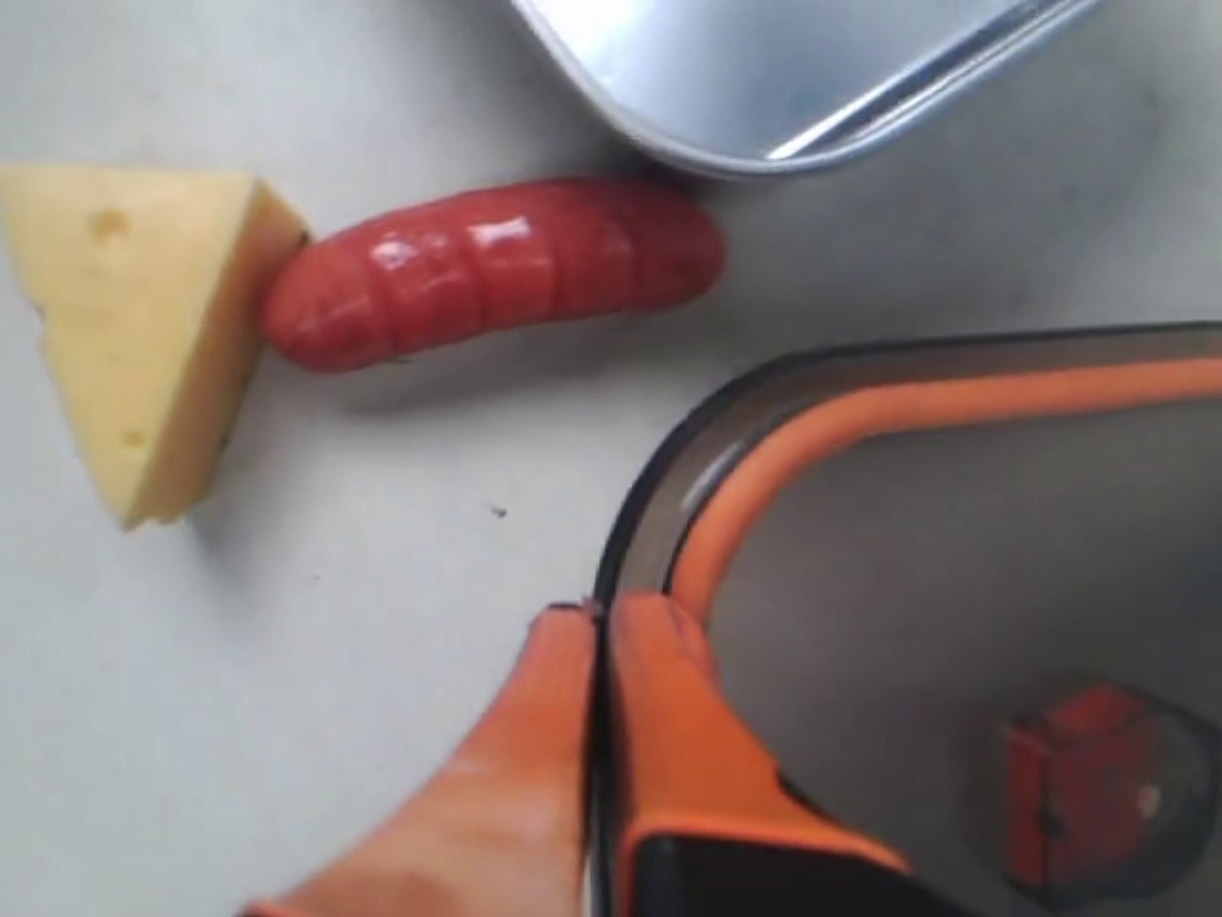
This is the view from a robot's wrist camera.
**With the camera turned upside down around its lens axis, which side of the yellow cheese located at [142, 266] would the red sausage located at [478, 262] be on, right or left?
(A) left (B) right**
A

**Which side of the frame, right or left, would you cut away to lose the yellow cheese located at [142, 266] while keeping the red sausage located at [478, 262]?
(A) left (B) right**
A

